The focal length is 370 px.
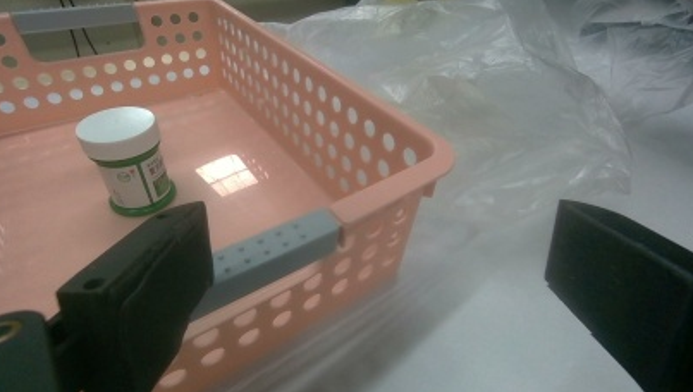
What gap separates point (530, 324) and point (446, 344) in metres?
0.048

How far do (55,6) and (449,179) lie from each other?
4.656 ft

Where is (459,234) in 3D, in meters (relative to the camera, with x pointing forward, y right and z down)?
(0.238, 0.072, 0.024)

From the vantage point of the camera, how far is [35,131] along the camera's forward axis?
11.46 inches

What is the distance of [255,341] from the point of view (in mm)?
156

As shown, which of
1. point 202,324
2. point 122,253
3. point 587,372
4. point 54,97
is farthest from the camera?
point 54,97

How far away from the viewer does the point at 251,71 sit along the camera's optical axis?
0.294 metres

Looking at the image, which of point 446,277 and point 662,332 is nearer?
point 662,332

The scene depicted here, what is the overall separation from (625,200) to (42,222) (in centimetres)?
39.1

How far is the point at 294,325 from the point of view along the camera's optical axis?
0.170 metres

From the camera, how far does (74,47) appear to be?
3.983ft

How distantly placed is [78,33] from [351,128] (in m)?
1.437

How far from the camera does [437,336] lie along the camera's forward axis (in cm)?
18.6

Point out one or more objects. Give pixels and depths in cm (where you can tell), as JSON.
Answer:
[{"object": "jar", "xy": [129, 159], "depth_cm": 20.6}, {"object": "bag", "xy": [496, 98]}]

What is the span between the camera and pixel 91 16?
282 mm

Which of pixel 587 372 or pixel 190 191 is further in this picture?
pixel 190 191

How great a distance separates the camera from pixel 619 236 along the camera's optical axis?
0.236 feet

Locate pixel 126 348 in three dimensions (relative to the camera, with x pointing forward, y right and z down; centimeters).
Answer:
(5.6, -3.4, 2.3)
